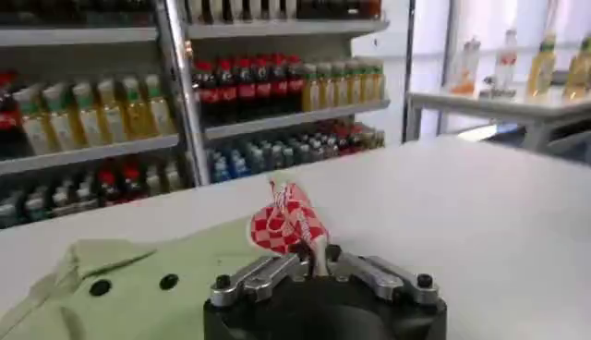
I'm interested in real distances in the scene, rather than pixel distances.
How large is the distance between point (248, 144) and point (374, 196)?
1005 millimetres

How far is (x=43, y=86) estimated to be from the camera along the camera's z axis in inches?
40.10

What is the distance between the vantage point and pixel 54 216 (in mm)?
1018

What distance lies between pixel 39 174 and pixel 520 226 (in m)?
1.47

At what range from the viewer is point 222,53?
1.38 meters

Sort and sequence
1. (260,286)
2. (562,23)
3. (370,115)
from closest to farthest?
1. (260,286)
2. (370,115)
3. (562,23)

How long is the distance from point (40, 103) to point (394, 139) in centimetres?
213.7

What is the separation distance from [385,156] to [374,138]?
3.163 feet

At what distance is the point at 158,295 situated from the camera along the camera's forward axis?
265 millimetres

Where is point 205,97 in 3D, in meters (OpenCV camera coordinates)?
(-0.336, -0.282, 1.124)

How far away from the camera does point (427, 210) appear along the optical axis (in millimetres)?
384

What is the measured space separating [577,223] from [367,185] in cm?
24.5

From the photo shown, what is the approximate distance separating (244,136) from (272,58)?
1.246 feet

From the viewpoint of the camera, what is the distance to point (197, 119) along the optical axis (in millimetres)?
1033

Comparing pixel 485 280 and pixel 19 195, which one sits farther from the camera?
pixel 19 195

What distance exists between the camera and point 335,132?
4.859 feet

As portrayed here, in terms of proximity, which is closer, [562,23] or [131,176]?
[131,176]

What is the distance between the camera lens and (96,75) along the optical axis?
1.20 metres

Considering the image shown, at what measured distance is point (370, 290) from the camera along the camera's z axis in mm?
147

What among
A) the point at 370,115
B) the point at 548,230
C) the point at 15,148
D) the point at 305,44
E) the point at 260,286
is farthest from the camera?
the point at 370,115

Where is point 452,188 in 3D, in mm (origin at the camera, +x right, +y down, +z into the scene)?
(225, 20, 439)

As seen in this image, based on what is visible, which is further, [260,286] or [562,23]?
[562,23]

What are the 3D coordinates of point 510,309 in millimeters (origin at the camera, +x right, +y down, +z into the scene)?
(167, 106, 236)
